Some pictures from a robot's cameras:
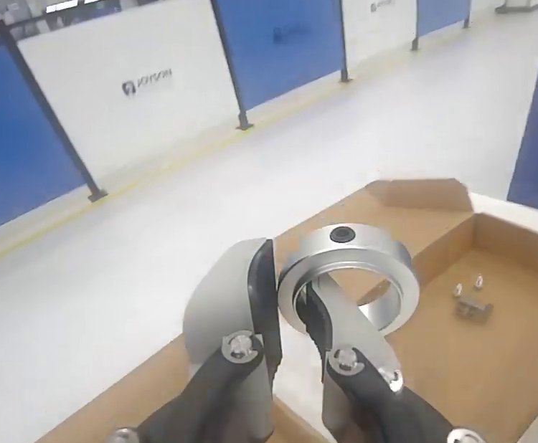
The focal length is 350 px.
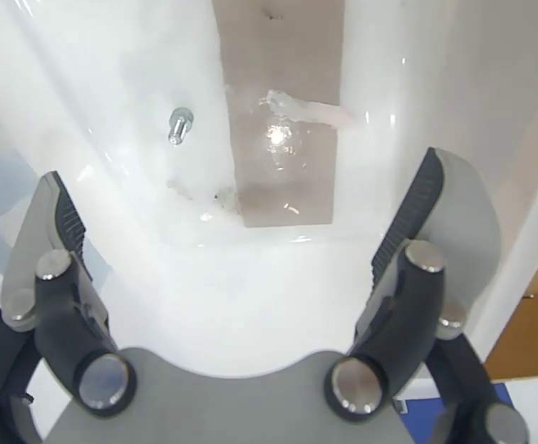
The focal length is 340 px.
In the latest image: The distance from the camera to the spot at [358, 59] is 0.16m.
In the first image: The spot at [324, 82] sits 3.83m from the camera.
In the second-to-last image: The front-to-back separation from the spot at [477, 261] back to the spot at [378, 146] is 2.08m.
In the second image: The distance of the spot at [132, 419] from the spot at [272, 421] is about 0.02m.
